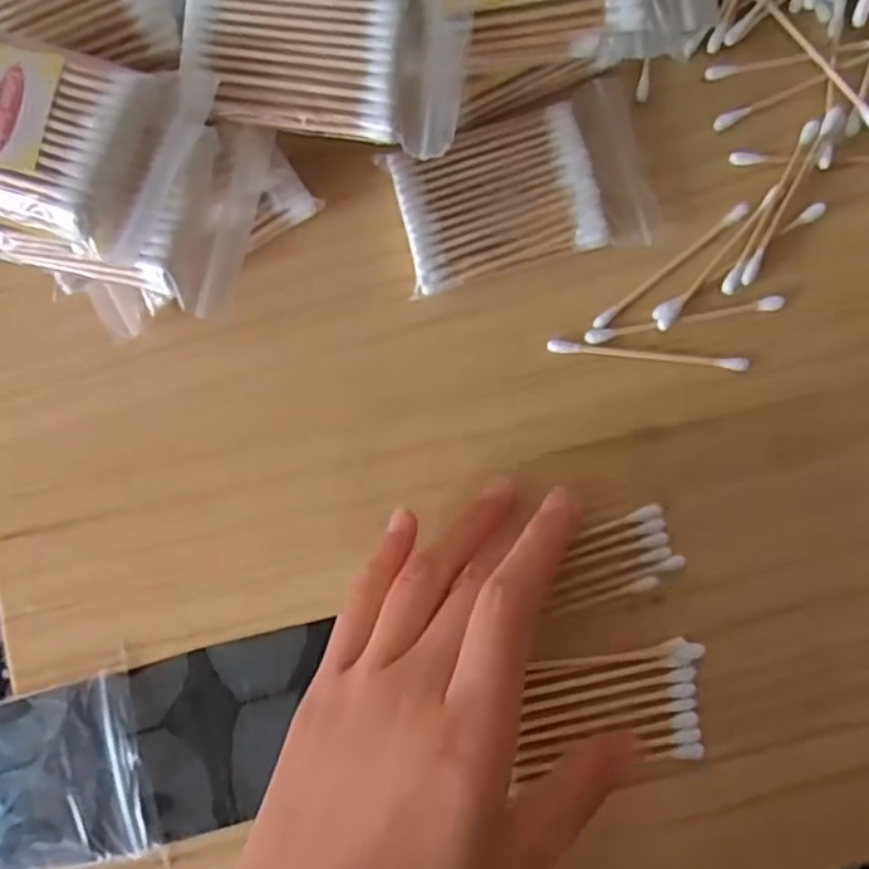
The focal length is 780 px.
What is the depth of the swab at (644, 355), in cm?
28.4
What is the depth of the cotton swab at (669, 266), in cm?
28.6
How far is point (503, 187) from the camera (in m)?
0.283
